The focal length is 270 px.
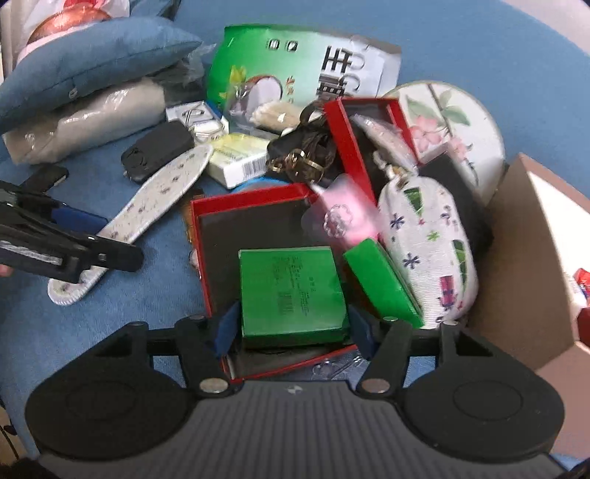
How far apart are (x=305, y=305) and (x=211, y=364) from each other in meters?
0.071

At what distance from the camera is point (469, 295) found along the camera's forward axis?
0.183m

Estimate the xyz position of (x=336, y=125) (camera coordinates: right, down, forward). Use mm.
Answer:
(33, -95, 214)

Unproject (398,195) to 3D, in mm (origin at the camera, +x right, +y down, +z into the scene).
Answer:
(80, -35, 204)

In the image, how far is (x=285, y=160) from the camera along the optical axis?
0.219 metres

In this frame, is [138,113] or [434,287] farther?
[138,113]

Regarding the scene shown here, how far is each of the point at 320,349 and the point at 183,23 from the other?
663 mm

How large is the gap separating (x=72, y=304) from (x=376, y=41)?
1.381ft

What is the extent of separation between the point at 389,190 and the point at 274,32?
0.308 meters

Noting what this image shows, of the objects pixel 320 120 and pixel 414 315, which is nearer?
pixel 414 315

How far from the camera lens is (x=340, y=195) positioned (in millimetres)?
223

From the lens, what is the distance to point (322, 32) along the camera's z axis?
0.298m

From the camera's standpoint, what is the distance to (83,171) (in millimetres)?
280

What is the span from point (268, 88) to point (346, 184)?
236 mm

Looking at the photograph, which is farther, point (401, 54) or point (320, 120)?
point (401, 54)

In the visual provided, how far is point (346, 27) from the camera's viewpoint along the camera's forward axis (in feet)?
0.993

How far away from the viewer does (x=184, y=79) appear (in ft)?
1.147

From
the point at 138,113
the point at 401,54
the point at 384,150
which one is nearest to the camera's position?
the point at 384,150

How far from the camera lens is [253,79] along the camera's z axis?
14.32 inches

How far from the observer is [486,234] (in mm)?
226

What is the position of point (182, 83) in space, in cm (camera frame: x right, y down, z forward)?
(-17.7, -24.5, 35.4)

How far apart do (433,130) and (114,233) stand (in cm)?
37.1

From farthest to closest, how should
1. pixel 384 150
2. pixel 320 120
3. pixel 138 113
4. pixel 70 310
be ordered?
pixel 138 113 → pixel 320 120 → pixel 384 150 → pixel 70 310
